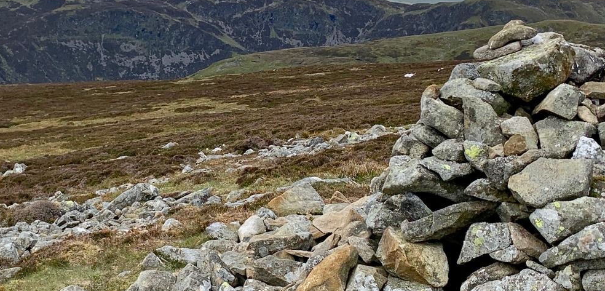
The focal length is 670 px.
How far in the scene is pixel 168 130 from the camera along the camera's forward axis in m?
65.6

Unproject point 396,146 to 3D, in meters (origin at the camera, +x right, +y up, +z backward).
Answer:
(2.59, -0.04, -19.07)

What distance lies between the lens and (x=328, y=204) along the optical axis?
24.8m

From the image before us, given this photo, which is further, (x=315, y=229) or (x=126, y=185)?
(x=126, y=185)

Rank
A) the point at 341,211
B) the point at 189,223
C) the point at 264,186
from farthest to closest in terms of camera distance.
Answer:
the point at 264,186
the point at 189,223
the point at 341,211

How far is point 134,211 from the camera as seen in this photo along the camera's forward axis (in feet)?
102

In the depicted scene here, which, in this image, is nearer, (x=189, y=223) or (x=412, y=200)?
(x=412, y=200)

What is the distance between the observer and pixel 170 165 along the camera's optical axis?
1738 inches

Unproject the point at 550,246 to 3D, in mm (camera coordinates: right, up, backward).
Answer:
(5397, -2233, -15245)

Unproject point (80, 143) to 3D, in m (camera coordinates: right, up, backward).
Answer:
(-21.45, 0.19, -63.01)

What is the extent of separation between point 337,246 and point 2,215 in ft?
72.1

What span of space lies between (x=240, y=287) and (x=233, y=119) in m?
52.8

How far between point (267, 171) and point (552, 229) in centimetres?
2205

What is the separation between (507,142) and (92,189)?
29189mm

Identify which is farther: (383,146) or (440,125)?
(383,146)

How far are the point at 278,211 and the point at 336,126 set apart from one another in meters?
29.3

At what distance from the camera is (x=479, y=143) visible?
16.6 metres

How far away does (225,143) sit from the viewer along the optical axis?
50.9 meters

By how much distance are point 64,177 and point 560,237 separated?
36118 millimetres

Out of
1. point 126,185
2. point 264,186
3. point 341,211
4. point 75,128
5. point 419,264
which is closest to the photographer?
point 419,264

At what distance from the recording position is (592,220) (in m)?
14.7

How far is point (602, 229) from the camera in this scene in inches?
568

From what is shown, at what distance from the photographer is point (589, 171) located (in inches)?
611
